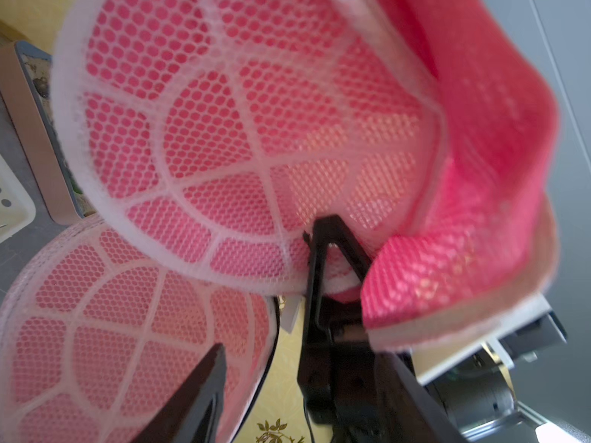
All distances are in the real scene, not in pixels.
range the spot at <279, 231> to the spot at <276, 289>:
4 cm.
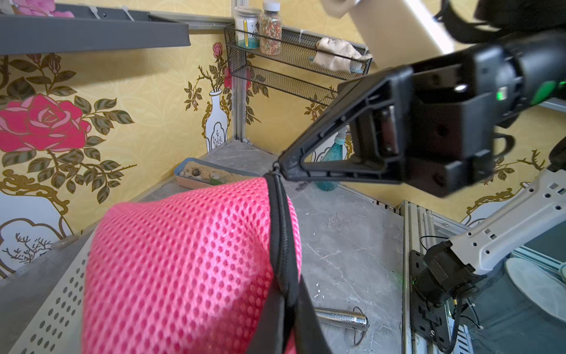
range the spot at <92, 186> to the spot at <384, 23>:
65 cm.
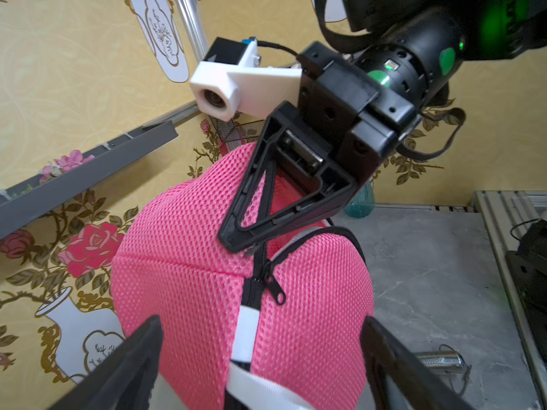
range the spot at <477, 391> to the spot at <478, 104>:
54 cm.
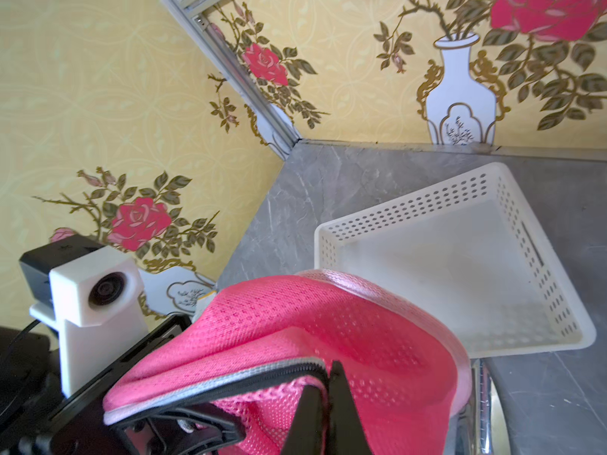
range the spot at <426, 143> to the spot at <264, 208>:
47 cm.
